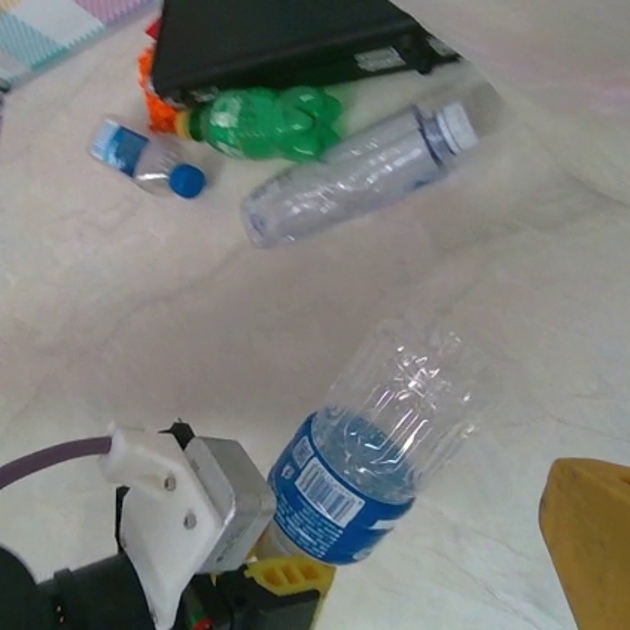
(1) Which side of the blue-labelled bottle at (398, 414) is the green bottle at (249, 122) on, left or right?
[A] left
[B] right
Solution: [A] left
(2) Would a stick that only spans the distance from the camera to the green bottle at (249, 122) be long enough to touch the blue-labelled bottle at (398, 414) from the camera?
[A] no
[B] yes
Solution: [B] yes
(3) For the blue-labelled bottle at (398, 414) to have a larger x coordinate than the green bottle at (249, 122), which way must the x-axis increase across the image: left or right?
[A] right
[B] left
Solution: [A] right
